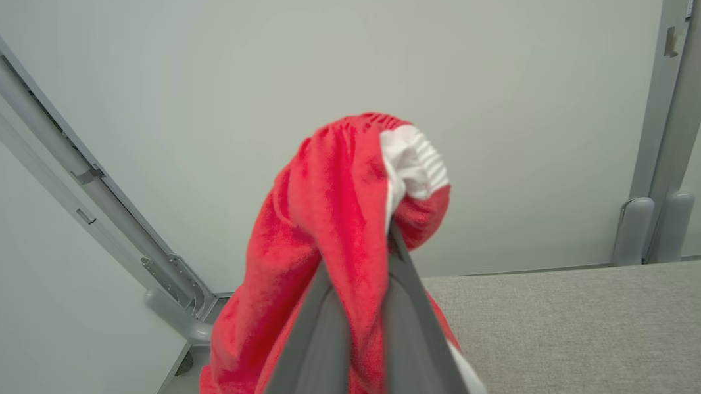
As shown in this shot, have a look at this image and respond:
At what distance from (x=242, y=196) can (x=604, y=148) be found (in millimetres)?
624

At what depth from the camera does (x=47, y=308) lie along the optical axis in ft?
1.689

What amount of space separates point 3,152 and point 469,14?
74.0cm

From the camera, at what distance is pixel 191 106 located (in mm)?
540

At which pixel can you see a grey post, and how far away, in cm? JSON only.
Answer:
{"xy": [677, 134], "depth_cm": 43.0}

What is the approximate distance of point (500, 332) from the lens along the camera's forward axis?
27.2cm

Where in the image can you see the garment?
[330, 194]

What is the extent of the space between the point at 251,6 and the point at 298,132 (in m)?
0.189

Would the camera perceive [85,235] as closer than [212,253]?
Yes

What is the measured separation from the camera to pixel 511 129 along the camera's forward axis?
467 mm

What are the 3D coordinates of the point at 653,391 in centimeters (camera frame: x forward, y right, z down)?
(20.2, 20.7, 13.3)

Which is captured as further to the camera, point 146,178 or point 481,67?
point 146,178

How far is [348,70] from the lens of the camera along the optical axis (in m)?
0.460

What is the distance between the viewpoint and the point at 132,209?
2.366ft

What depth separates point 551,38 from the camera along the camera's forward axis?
0.389 metres

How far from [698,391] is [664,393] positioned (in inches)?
0.83

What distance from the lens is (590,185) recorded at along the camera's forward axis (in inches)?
19.50

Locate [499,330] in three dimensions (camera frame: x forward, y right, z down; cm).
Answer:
(27.4, 13.1, 11.7)

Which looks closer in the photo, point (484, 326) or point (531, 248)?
point (484, 326)
